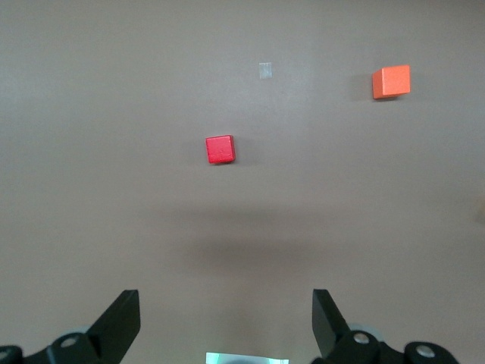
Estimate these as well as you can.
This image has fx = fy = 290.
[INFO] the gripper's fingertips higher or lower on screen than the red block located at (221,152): Lower
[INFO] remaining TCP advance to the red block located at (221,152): 41.5 cm
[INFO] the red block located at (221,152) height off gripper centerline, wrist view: Up 9.1 cm
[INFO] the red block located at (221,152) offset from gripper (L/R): Left 3.5 cm
